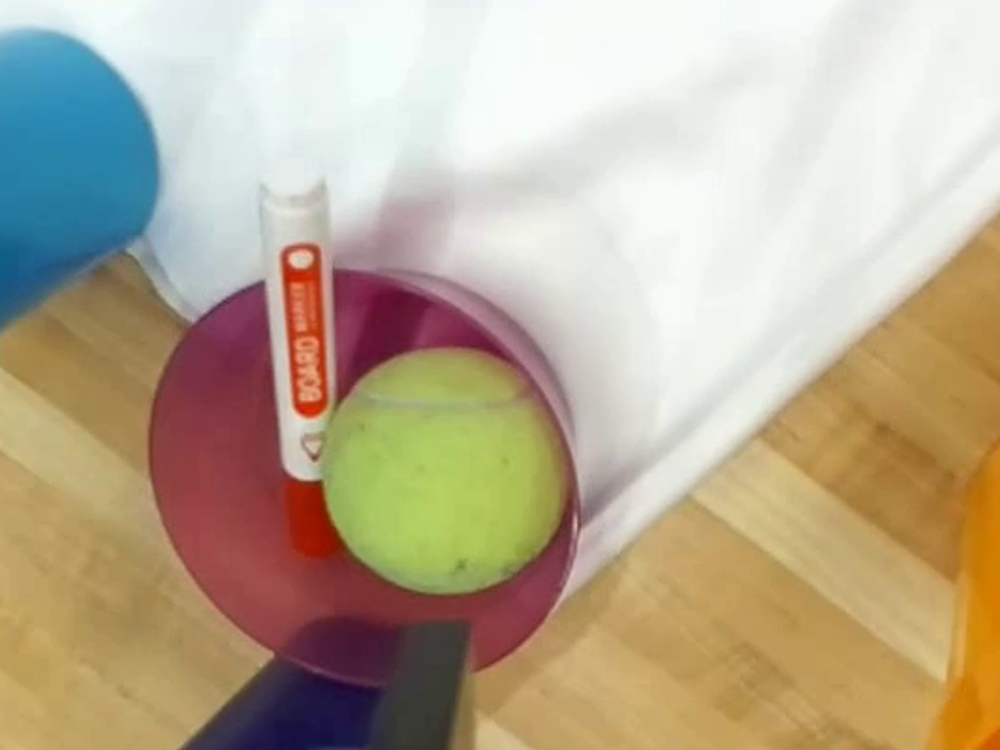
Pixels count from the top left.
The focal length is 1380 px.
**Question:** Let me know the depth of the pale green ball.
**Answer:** 334 mm

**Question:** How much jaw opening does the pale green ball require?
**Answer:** 60 mm

